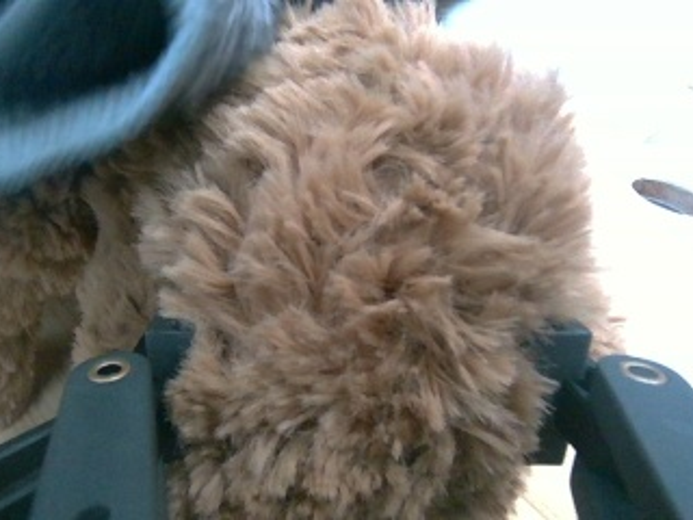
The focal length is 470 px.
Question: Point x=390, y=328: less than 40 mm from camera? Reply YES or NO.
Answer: NO

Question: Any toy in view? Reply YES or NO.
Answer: YES

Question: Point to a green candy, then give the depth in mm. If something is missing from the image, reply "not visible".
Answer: not visible

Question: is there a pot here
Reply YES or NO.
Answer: NO

